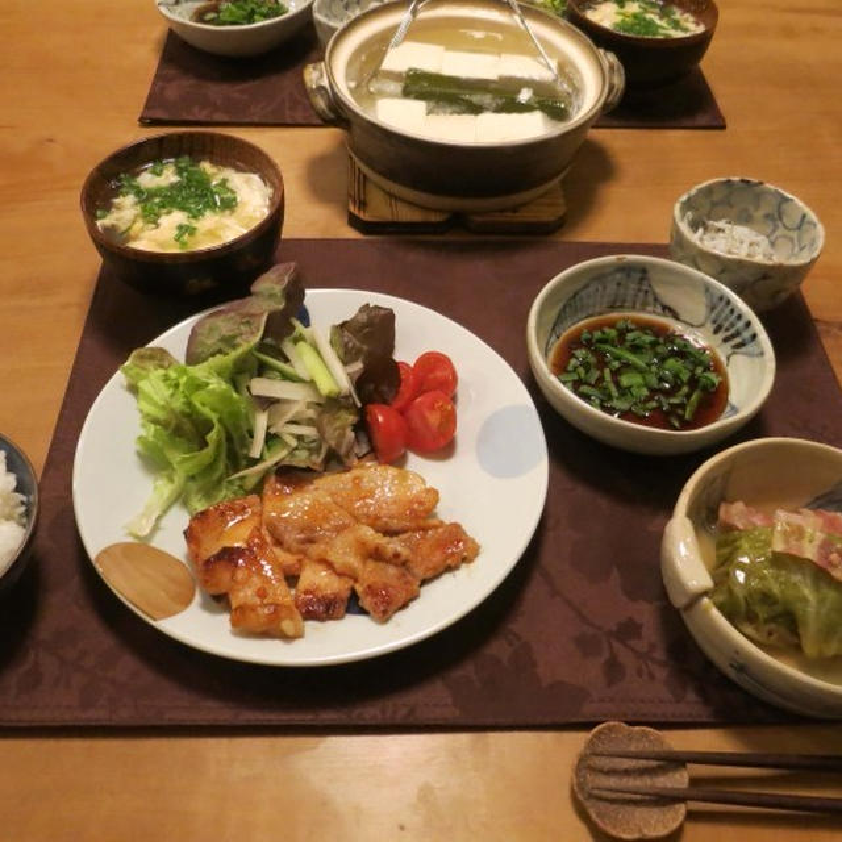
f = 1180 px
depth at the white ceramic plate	61.4 centimeters
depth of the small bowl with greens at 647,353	67.1 centimeters
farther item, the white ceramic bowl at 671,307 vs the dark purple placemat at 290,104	The dark purple placemat
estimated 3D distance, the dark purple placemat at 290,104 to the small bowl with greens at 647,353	34.2 centimeters
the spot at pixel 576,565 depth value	60.3 centimeters
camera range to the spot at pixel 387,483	59.5 centimeters
